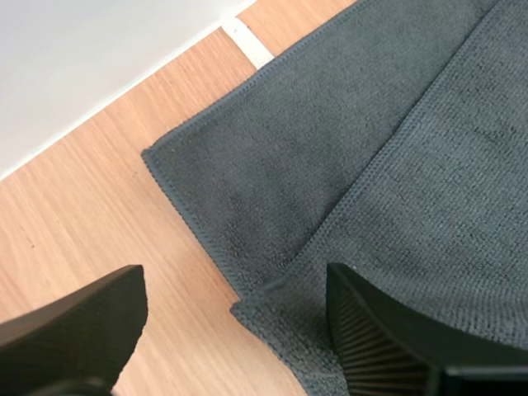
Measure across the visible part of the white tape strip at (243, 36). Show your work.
Real span ≈ 3.1 cm
Edges: (229, 20), (266, 64)
Apparent span = √((266 − 229)² + (64 − 20)²) = 57 px
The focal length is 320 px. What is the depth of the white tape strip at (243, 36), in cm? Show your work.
Depth = focal length × real span / apparent span = 320 × 3.1 / 57 = 17.4 cm
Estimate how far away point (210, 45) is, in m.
0.17
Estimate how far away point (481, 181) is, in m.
0.15
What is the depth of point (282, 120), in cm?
15.8
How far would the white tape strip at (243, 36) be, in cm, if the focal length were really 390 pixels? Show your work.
Depth = focal length × real span / apparent span = 390 × 3.1 / 57 = 21.2 cm
